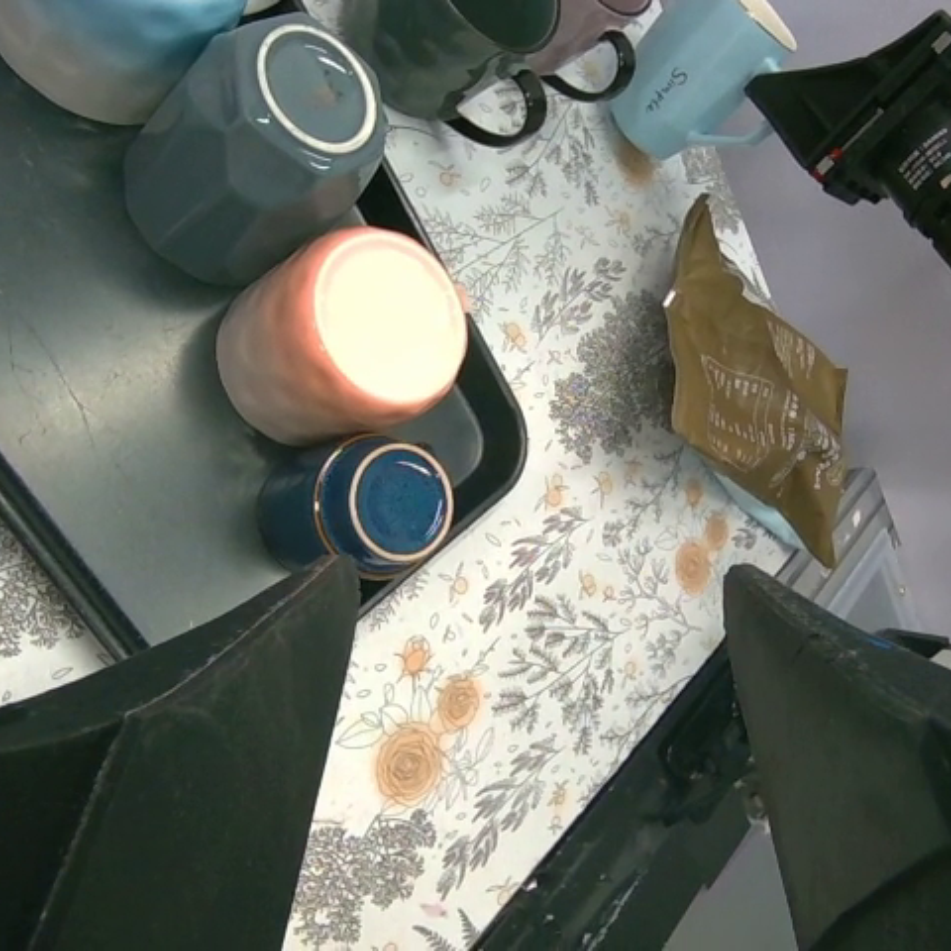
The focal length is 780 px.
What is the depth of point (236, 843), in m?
0.094
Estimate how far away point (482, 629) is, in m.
0.446
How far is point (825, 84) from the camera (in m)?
0.456
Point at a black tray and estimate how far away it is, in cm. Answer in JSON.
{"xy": [74, 391], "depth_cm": 32.1}
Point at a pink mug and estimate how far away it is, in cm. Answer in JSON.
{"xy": [347, 341], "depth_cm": 30.7}
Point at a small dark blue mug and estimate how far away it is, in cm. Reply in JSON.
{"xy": [369, 500], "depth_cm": 31.9}
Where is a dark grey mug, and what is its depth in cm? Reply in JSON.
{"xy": [434, 50], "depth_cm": 39.0}
